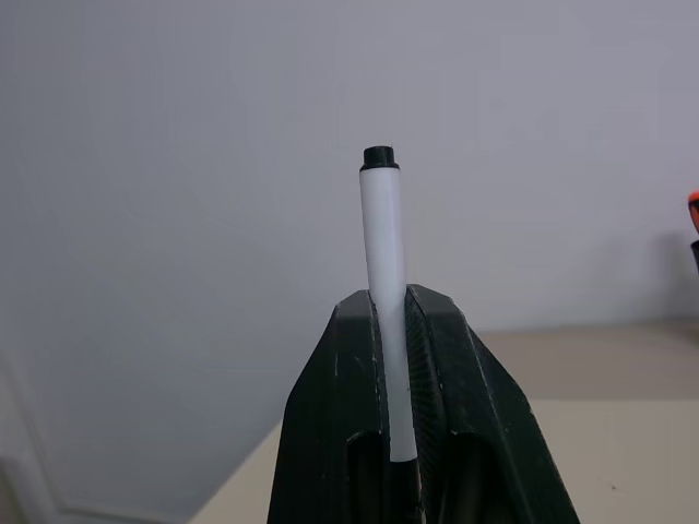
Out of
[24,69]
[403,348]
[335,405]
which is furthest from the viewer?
[24,69]

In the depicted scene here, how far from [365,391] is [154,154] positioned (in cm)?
81.5

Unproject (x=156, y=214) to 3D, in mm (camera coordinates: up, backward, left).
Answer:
(92, -785, 356)

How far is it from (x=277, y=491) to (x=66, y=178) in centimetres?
94.6

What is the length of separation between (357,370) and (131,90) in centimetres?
85.4

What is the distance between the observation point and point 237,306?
783mm

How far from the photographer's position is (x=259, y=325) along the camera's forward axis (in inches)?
30.70

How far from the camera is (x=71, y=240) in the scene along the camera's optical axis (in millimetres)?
836

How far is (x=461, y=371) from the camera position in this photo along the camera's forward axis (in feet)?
0.214

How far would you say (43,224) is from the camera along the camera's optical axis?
0.845 meters

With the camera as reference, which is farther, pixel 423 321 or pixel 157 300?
pixel 157 300

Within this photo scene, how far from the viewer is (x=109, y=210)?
0.804 metres

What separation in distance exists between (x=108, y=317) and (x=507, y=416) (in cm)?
94.6

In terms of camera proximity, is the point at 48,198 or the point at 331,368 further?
the point at 48,198

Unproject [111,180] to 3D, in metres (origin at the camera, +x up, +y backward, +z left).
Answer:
(0.156, -0.790, 0.443)

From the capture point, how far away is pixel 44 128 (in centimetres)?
79.9

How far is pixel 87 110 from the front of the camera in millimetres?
775

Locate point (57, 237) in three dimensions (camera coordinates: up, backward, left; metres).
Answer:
(0.054, -0.843, 0.582)

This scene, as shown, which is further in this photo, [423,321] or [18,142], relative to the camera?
[18,142]

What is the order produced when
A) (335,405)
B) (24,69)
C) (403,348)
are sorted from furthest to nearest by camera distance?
(24,69) > (403,348) > (335,405)

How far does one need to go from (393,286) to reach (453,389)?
0.115 ft

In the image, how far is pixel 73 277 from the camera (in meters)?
0.855

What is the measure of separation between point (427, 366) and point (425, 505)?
0.022 metres
